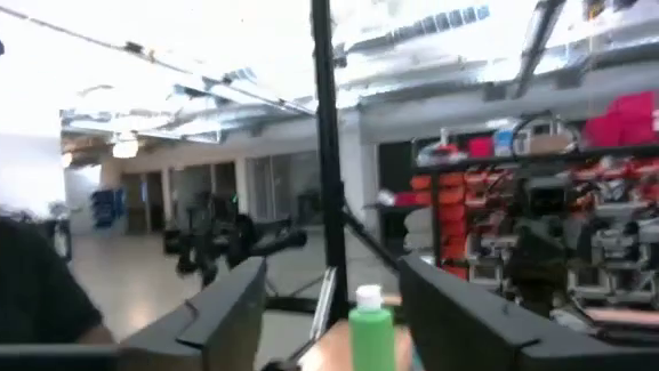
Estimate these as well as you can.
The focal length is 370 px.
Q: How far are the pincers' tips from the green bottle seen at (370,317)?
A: 33.0 centimeters
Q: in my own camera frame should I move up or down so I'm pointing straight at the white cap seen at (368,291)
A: down
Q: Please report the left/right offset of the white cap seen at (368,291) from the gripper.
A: 7.4 centimeters right
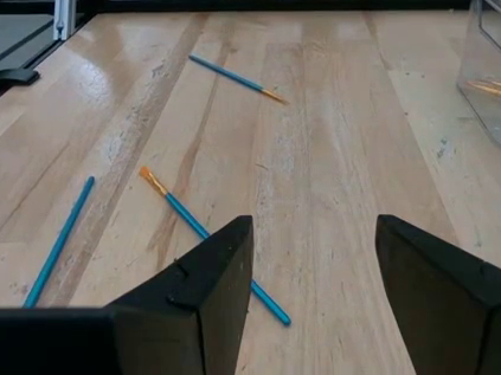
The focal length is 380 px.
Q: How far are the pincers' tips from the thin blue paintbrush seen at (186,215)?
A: 17.3 centimeters
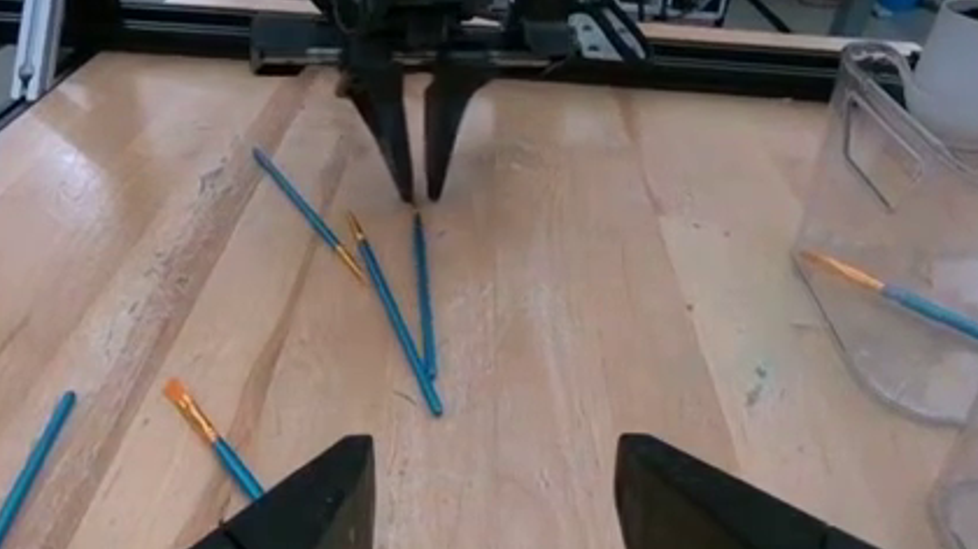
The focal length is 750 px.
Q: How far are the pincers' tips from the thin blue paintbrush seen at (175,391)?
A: 22.4 centimeters
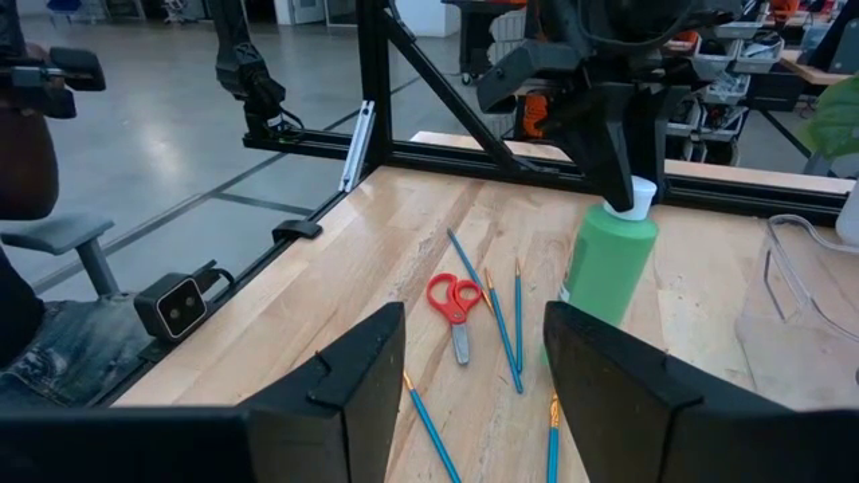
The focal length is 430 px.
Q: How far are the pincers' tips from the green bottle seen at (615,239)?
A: 20.5 centimeters
